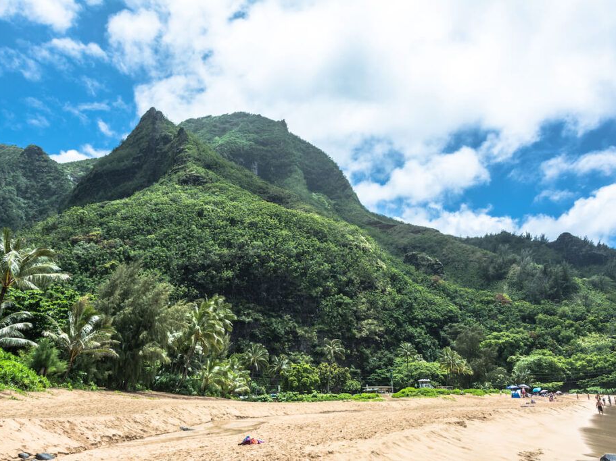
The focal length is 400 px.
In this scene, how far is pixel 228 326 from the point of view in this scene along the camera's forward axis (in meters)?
49.6

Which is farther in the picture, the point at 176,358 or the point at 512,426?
the point at 176,358

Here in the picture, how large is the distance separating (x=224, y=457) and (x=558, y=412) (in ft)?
122

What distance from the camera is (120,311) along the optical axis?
104ft

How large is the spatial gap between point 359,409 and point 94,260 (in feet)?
217

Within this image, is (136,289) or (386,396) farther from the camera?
(386,396)

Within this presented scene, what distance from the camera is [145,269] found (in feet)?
257

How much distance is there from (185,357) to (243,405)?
1199 centimetres

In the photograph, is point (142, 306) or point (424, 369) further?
point (424, 369)

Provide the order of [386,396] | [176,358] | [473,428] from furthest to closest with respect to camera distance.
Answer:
[386,396] > [176,358] > [473,428]

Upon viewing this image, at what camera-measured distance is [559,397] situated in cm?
6172

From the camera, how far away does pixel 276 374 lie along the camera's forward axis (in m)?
66.1

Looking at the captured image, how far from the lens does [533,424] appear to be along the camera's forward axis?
25.0 m

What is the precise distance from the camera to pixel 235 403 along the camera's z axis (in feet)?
96.7

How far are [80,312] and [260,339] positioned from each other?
50.6 metres

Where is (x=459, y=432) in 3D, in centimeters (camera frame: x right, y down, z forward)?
(618, 829, 1635)

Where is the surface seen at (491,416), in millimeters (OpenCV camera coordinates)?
(10997, 11129, 23915)

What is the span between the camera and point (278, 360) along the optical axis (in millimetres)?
67862

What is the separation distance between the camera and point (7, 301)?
88.1 ft

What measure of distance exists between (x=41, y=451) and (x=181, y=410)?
979cm

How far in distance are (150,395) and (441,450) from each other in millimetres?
23790

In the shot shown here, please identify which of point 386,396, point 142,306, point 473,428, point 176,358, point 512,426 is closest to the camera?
point 473,428

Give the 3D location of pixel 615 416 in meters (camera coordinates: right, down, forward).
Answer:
(28.31, 17.20, 36.56)
